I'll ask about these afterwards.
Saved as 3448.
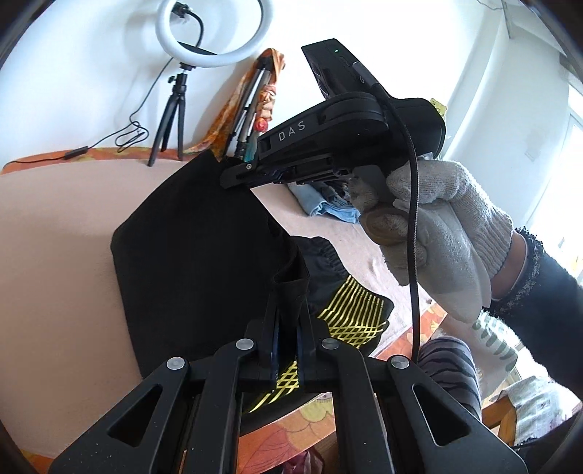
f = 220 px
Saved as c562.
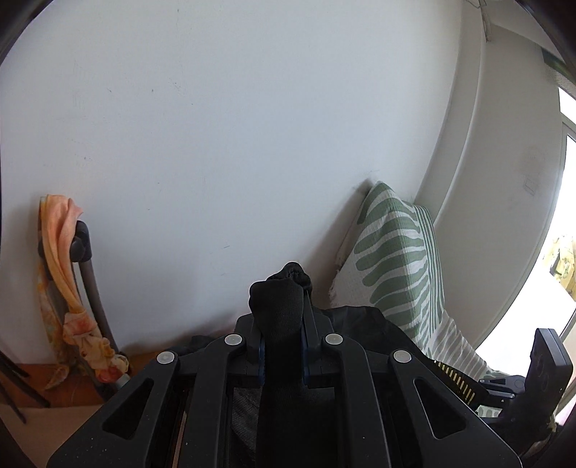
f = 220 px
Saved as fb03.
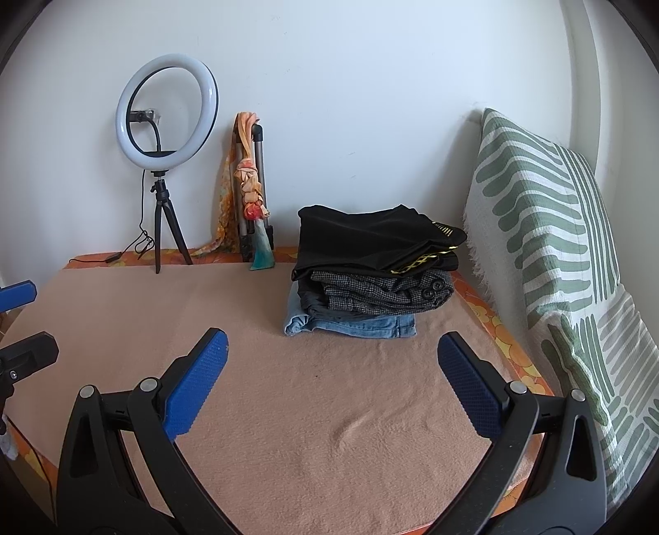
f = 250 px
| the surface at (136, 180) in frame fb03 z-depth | 496 mm |
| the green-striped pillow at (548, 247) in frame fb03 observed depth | 367 mm |
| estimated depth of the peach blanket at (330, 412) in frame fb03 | 267 mm |
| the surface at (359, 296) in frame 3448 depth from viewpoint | 308 mm |
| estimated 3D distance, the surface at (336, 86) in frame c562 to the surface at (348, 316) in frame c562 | 346 mm |
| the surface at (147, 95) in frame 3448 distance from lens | 371 mm |
